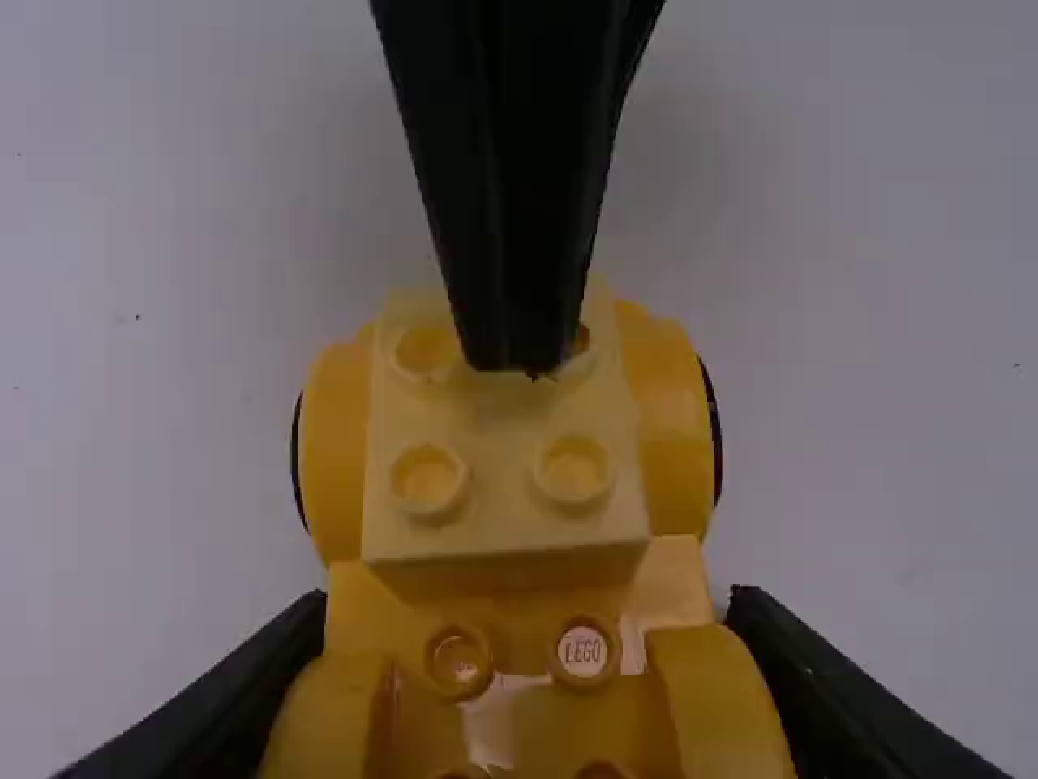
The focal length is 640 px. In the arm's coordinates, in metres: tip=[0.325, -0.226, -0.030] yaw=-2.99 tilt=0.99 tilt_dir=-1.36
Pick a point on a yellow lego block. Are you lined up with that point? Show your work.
Yellow lego block: pixel (498, 469)
Spot straight below the gripper: (536, 625)
Offset right in the picture ≈ -0.002 m
Offset up in the picture ≈ 0.012 m
Picture right, in the arm's axes = (cos(yaw), sin(yaw)) = (cos(-2.99), sin(-2.99)) = (-0.989, -0.151)
Picture up, in the arm's axes = (-sin(yaw), cos(yaw)) = (0.151, -0.989)
Move = offset right · picture right + offset up · picture up = -0.002 · (-0.989, -0.151) + 0.012 · (0.151, -0.989) = (0.004, -0.012) m
Goal = tip + move = (0.325, -0.226) + (0.004, -0.012) = (0.329, -0.238) m
Distance to move = √(0.004² + (-0.012)²) = 0.013 m
Lined up (within 0.02 m)? 0.013 < 0.02, so yes
